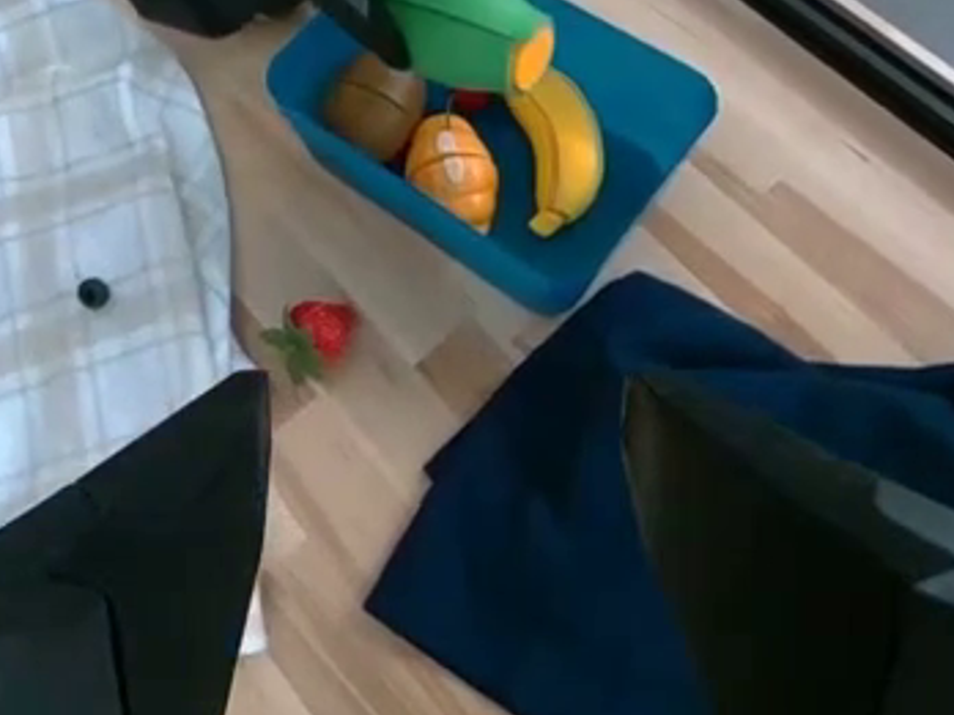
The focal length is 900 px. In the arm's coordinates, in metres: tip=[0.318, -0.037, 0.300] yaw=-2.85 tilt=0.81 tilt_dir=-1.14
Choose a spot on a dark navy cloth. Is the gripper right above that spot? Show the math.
Dark navy cloth: pixel (516, 593)
Going straight down, the gripper lands at: (501, 594)
Offset right in the image ≈ 0.006 m
Offset up in the image ≈ 0.000 m
Image right, in the arm's axes = (cos(yaw), sin(yaw)) = (cos(-2.85), sin(-2.85)) = (-0.958, -0.287)
Image up, in the arm's axes = (-sin(yaw), cos(yaw)) = (0.287, -0.958)
Move = offset right · image right + offset up · image up = 0.006 · (-0.958, -0.287) + 0.000 · (0.287, -0.958) = (-0.006, -0.002) m
Target = tip + move = (0.318, -0.037) + (-0.006, -0.002) = (0.312, -0.039) m
Distance to move = √((-0.006)² + (-0.002)²) = 0.006 m
Lined up (within 0.02 m)? 0.006 < 0.02, so yes
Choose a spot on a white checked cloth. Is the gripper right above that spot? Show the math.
White checked cloth: pixel (12, 168)
Going straight down, the gripper lands at: (501, 594)
Offset right in the image ≈ -0.247 m
Offset up in the image ≈ 0.212 m
Image right, in the arm's axes = (cos(yaw), sin(yaw)) = (cos(-2.85), sin(-2.85)) = (-0.958, -0.287)
Image up, in the arm's axes = (-sin(yaw), cos(yaw)) = (0.287, -0.958)
Move = offset right · image right + offset up · image up = -0.247 · (-0.958, -0.287) + 0.212 · (0.287, -0.958) = (0.297, -0.132) m
Target = tip + move = (0.318, -0.037) + (0.297, -0.132) = (0.615, -0.169) m
Distance to move = √(0.297² + (-0.132)²) = 0.325 m
Lined up (within 0.02 m)? 0.325 ≥ 0.02, so no
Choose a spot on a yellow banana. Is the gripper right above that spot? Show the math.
Yellow banana: pixel (555, 113)
Going straight down, the gripper lands at: (501, 594)
Offset right in the image ≈ 0.039 m
Offset up in the image ≈ 0.222 m
Image right, in the arm's axes = (cos(yaw), sin(yaw)) = (cos(-2.85), sin(-2.85)) = (-0.958, -0.287)
Image up, in the arm's axes = (-sin(yaw), cos(yaw)) = (0.287, -0.958)
Move = offset right · image right + offset up · image up = 0.039 · (-0.958, -0.287) + 0.222 · (0.287, -0.958) = (0.026, -0.224) m
Target = tip + move = (0.318, -0.037) + (0.026, -0.224) = (0.344, -0.261) m
Distance to move = √(0.026² + (-0.224)²) = 0.226 m
Lined up (within 0.02 m)? 0.226 ≥ 0.02, so no
